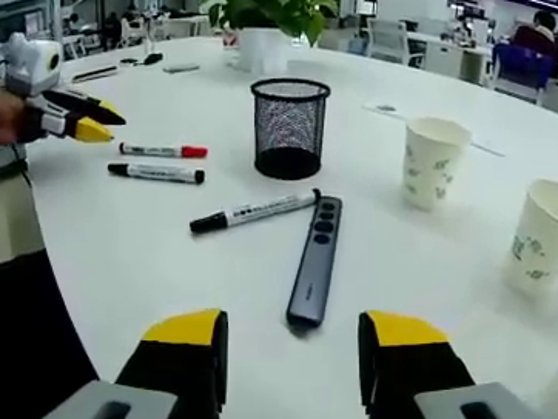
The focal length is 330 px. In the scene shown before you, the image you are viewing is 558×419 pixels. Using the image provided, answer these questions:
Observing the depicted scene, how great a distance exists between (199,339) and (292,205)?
234 mm

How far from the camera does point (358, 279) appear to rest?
248 mm

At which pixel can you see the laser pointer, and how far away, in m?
(313, 259), 0.247 m

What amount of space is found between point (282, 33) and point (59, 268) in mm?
735

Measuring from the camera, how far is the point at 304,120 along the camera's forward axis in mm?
334

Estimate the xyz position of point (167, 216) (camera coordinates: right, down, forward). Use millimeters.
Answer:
(-110, 9, 308)

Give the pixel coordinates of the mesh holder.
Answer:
(290, 128)

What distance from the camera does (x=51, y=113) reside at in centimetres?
32.2

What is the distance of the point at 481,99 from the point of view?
0.74m

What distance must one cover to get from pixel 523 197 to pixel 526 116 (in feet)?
1.70

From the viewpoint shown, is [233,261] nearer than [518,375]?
No

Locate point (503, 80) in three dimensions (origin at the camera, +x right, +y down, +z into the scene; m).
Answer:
(1.725, -0.925, 1.903)

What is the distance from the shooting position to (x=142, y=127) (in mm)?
502

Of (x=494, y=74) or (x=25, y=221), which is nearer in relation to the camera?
(x=25, y=221)

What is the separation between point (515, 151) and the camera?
463 millimetres

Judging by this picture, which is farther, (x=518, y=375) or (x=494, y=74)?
(x=494, y=74)

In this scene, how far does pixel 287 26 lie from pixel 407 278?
70.4 cm

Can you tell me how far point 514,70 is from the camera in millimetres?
1782

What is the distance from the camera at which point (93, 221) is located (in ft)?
0.96
